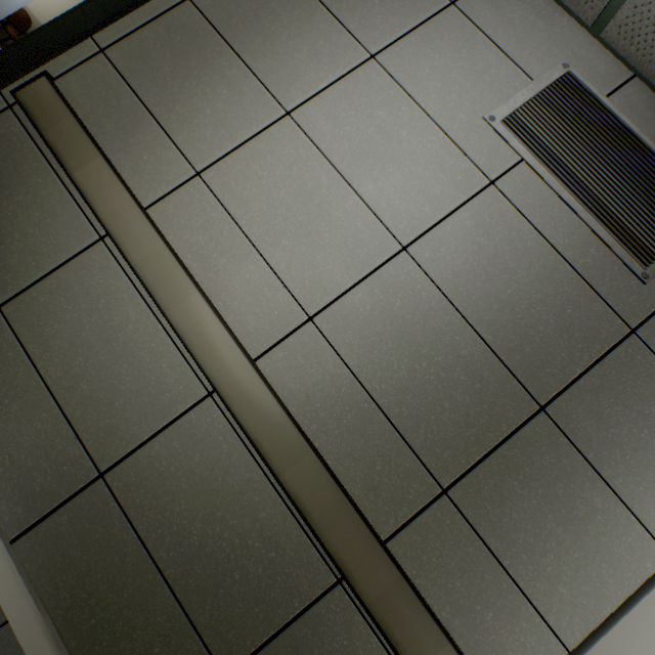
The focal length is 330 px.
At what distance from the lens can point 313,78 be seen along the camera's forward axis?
4.94ft

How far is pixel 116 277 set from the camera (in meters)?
1.35

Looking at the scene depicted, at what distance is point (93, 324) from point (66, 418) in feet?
1.21

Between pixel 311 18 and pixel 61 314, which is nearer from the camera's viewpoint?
pixel 61 314

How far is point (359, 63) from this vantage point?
1515 millimetres

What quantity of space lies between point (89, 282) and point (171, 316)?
41 cm

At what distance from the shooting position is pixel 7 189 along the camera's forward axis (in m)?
1.43

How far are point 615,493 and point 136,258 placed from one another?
79.6 inches

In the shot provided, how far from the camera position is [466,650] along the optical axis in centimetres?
111

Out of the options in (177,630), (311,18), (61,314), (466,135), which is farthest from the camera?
(311,18)

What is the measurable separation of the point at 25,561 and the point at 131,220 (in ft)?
4.34

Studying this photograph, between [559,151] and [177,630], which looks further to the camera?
[559,151]

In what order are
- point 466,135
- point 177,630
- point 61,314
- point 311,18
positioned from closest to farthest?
point 177,630 < point 61,314 < point 466,135 < point 311,18

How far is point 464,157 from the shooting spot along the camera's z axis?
1.43 metres

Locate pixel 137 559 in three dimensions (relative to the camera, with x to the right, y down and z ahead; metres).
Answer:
(-0.68, 0.83, 1.17)

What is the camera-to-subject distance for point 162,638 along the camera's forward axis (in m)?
1.13

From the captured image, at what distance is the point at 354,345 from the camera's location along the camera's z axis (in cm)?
129

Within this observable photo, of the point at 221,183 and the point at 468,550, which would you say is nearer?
the point at 468,550

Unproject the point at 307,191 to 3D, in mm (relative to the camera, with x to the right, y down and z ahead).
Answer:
(-86, -583, 1409)

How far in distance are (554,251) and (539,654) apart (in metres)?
1.46

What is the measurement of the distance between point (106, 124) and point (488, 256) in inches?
70.0

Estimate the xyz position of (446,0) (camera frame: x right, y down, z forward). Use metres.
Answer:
(0.57, -1.57, 1.57)

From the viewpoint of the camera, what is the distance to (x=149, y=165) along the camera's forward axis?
4.73ft
